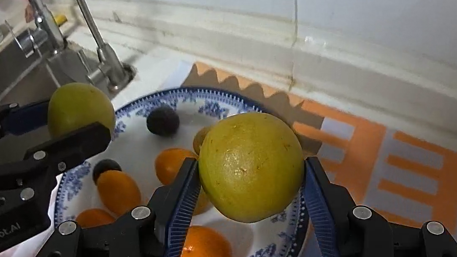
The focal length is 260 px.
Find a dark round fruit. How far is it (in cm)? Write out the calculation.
Pixel: (162, 120)
Edge pixels: (157, 135), (169, 106)
Span in pixels = √((169 − 157)² + (135 − 106)²) = 31 px
True span ≈ 2.8 cm
Distance = focal length × true span / span in pixels = 260 × 2.8 / 31 = 23.5 cm
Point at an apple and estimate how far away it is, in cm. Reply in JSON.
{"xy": [79, 108], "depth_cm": 13.3}
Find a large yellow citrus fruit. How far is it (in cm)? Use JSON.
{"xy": [251, 167], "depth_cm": 9.8}
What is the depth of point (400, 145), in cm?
19.1
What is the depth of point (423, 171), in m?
0.172
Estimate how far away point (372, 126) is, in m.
0.209
